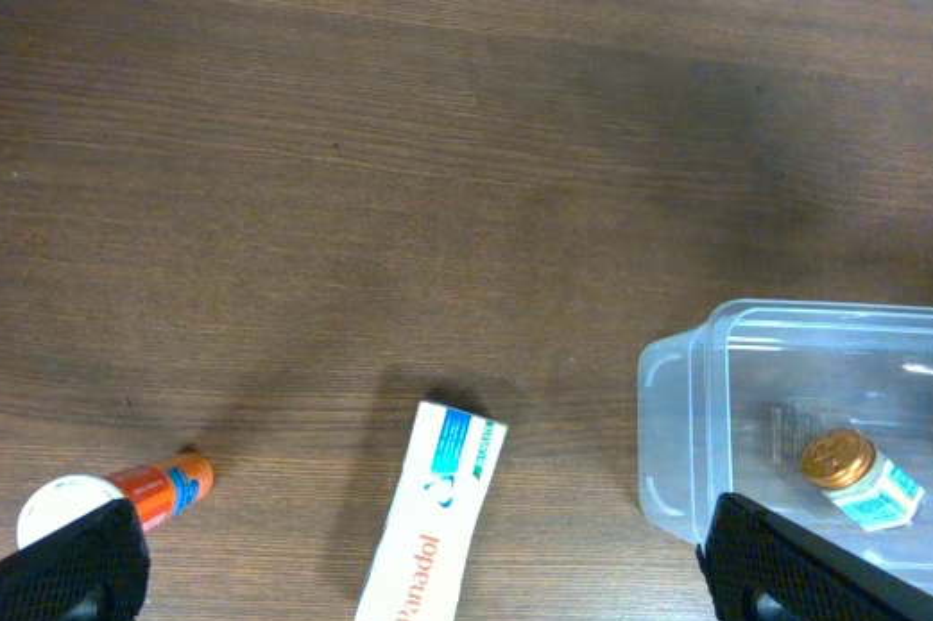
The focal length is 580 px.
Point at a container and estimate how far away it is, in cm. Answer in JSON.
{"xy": [790, 369], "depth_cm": 37.5}
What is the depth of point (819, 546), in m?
0.073
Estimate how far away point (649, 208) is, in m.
0.382
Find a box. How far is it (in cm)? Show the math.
Location: (407, 605)
Edges: (390, 512), (471, 534)
Apparent size = sqrt((471 - 390)**2 + (534 - 512)**2) = 84 px
Physical size ~ 4.5 cm
Depth = focal length * physical size / apparent size = 580 * 4.5 / 84 = 31.1 cm
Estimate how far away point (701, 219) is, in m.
0.385
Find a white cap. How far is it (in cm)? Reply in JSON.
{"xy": [77, 493], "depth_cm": 19.1}
